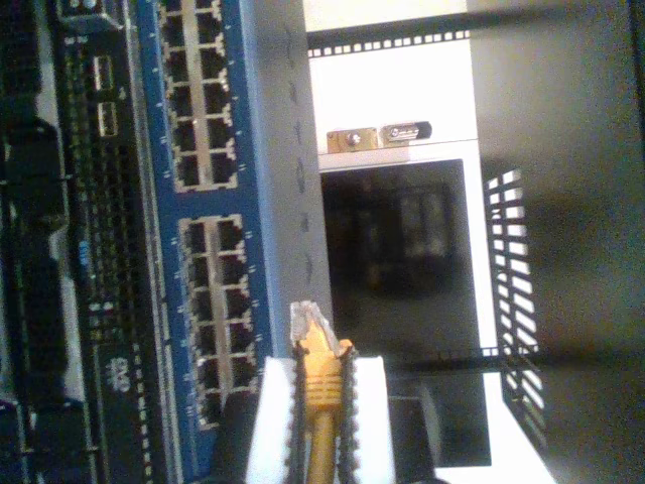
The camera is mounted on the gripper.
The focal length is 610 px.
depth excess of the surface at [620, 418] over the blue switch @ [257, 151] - 5.8 centimeters
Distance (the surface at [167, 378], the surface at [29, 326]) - 5.7 centimeters
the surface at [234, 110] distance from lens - 25.0 centimeters
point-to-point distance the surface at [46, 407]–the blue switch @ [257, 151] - 13.2 centimeters
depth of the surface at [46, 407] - 24.6 centimeters
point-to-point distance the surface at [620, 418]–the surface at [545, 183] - 16.9 centimeters
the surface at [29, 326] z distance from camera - 24.4 centimeters
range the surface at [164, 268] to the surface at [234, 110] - 7.1 centimeters
